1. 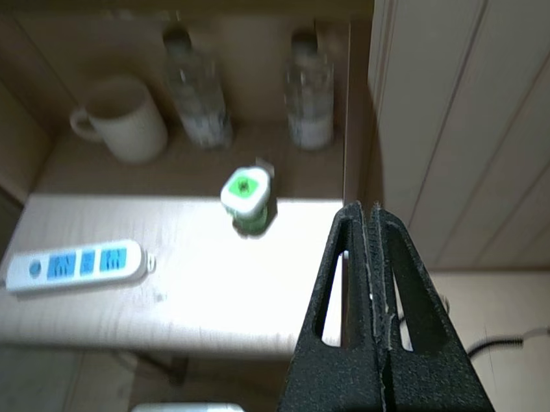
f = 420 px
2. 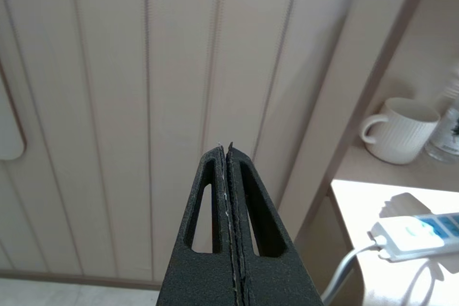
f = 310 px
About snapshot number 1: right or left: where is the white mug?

left

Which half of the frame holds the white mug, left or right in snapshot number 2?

right

